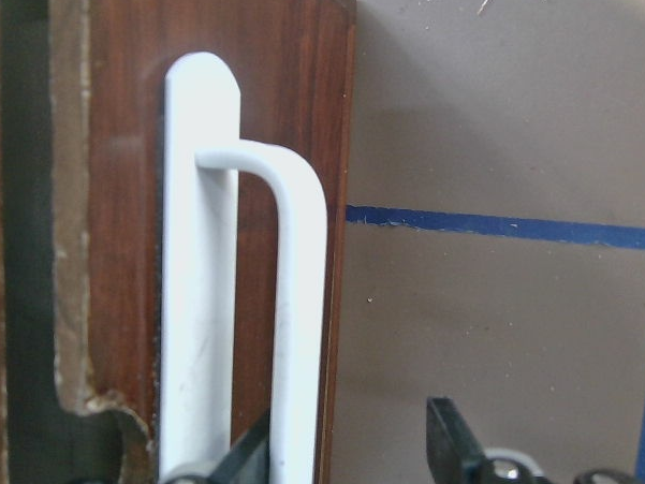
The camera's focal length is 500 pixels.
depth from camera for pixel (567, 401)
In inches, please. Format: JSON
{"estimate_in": 10}
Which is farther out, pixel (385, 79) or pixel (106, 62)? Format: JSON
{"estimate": "pixel (385, 79)"}
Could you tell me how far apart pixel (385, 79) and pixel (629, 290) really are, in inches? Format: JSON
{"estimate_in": 6}
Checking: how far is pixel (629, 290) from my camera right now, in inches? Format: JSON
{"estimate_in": 9}
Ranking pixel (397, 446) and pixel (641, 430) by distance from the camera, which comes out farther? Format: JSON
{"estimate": "pixel (397, 446)"}
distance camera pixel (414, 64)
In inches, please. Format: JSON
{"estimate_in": 10}
